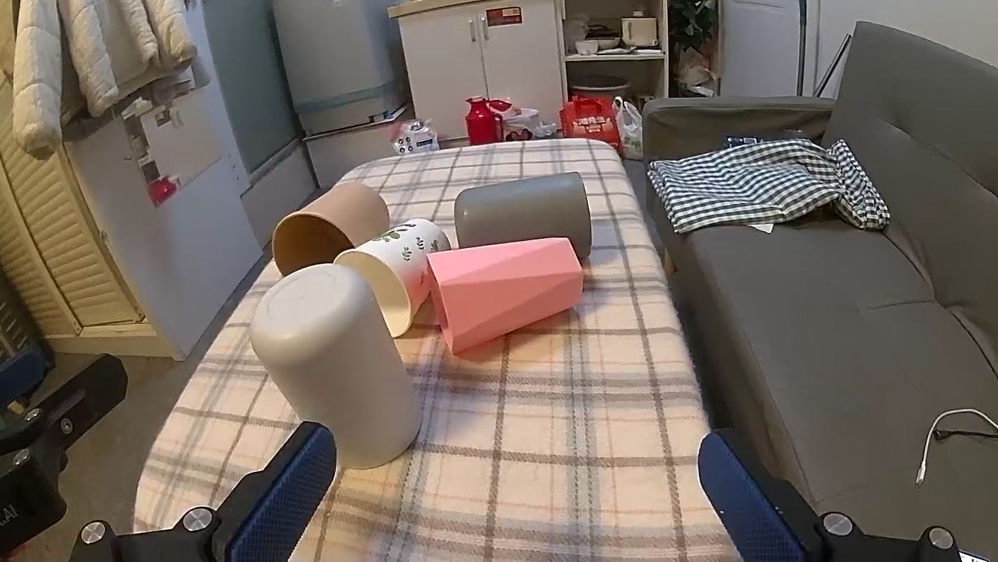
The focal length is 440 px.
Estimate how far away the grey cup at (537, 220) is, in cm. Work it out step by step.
Actual size ≈ 10.2 cm
Opposite edges: (457, 231), (589, 214)
Size in pixels = √((589 - 457)² + (231 - 214)²) = 133 px
Depth = focal length × actual size / size in pixels = 440 × 10.2 / 133 = 33.7 cm
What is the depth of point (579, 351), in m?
0.28
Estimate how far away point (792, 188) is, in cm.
74.8
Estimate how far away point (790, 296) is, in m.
0.58
